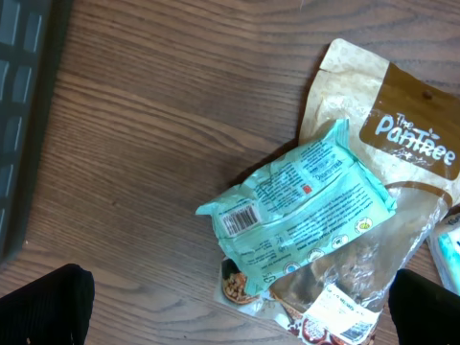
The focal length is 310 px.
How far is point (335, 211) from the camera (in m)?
0.209
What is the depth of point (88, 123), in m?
0.271
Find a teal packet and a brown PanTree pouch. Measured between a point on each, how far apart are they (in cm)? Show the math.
Teal packet: at (311, 200), depth: about 21.4 cm
Brown PanTree pouch: at (425, 142), depth: about 20.6 cm
Difference across the image: about 8.4 cm
Depth difference = 21.4 - 20.6 = 0.8 cm
Distance = sqrt(difference across the image^2 + depth difference^2) = sqrt(8.4^2 + 0.8^2) = 8.4 cm
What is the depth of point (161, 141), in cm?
26.6
